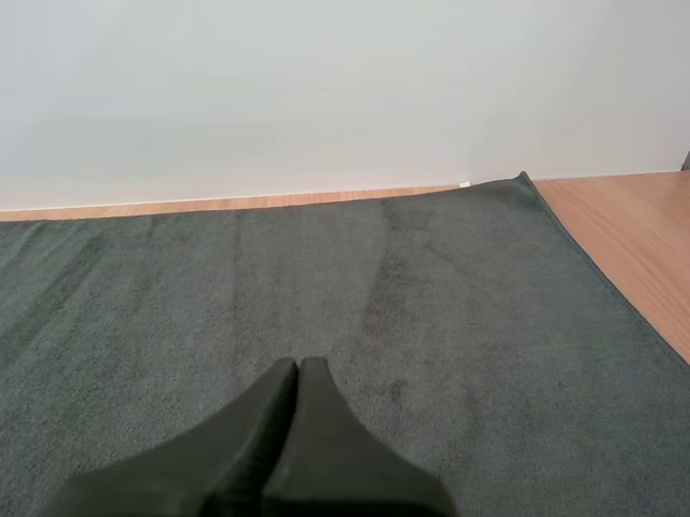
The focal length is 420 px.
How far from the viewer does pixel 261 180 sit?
0.465 m

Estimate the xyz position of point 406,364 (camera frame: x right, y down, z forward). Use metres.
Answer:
(0.038, 0.067, 0.275)

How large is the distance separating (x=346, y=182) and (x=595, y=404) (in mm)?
322

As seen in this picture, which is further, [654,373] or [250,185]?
[250,185]

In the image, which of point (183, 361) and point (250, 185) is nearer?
point (183, 361)

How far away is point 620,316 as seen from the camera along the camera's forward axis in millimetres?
304

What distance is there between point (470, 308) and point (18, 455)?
298 mm

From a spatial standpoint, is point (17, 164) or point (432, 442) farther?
point (17, 164)

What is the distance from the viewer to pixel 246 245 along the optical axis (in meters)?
0.400

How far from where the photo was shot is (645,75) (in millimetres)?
415

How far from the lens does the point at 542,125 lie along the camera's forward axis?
1.446 feet

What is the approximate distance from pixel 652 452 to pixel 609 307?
118 mm

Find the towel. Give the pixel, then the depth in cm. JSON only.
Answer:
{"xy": [325, 303], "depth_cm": 32.8}

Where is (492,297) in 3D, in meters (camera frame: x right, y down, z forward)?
(0.111, 0.028, 0.326)

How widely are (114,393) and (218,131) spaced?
27.5 centimetres

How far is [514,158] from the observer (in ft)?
1.516

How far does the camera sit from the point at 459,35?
0.386 metres

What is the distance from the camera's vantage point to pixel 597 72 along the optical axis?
0.411m
